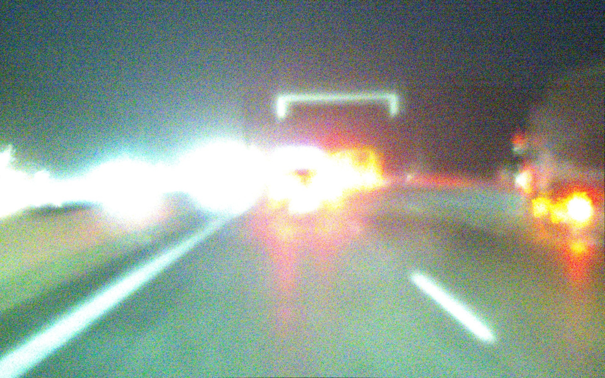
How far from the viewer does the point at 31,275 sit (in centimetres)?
1283

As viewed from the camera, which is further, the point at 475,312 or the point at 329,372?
the point at 475,312

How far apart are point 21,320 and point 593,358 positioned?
210 inches

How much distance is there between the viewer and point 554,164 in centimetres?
2812

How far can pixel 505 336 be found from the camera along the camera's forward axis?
32.8 feet

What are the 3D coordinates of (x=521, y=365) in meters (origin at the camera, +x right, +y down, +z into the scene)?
(1.73, 1.40, 8.44)

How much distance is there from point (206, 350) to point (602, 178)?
16.8 metres

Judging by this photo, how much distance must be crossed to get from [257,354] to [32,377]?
183 cm

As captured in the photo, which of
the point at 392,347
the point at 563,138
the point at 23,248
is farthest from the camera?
the point at 563,138

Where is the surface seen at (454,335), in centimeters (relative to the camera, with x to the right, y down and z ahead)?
(141, 136, 987)

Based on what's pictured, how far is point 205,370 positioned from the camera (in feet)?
26.5

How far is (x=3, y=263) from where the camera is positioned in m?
11.8

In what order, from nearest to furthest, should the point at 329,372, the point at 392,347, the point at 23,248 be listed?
the point at 329,372
the point at 392,347
the point at 23,248

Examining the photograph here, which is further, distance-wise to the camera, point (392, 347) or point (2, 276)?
point (2, 276)

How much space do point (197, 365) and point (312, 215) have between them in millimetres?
22519

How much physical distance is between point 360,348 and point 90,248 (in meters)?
8.26

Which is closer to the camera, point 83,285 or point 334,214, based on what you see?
point 83,285

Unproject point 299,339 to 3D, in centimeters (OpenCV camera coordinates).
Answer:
(-1, 134, 944)

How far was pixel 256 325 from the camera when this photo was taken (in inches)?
404

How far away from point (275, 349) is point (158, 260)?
851cm

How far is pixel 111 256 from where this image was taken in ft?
57.6

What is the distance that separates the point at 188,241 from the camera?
22.5m

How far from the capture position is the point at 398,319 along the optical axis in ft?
35.3
